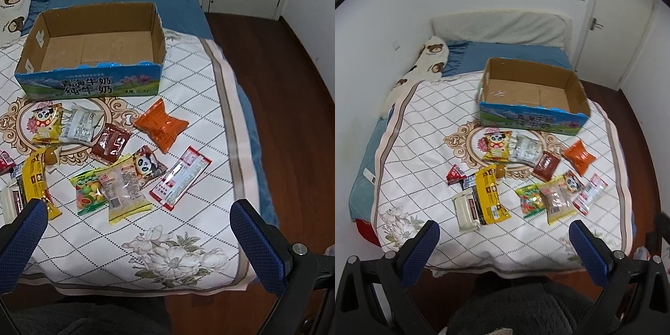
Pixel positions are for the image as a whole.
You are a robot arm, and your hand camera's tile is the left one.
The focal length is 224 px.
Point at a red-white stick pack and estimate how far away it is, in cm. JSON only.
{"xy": [181, 177], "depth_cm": 47.7}
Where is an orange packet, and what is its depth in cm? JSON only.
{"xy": [161, 124], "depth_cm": 53.3}
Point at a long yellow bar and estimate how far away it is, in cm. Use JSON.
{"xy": [36, 182], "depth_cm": 47.0}
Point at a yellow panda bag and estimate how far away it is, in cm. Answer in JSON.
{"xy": [45, 122], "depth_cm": 56.2}
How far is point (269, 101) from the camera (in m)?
1.493
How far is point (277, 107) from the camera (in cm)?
146.9
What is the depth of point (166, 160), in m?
0.508
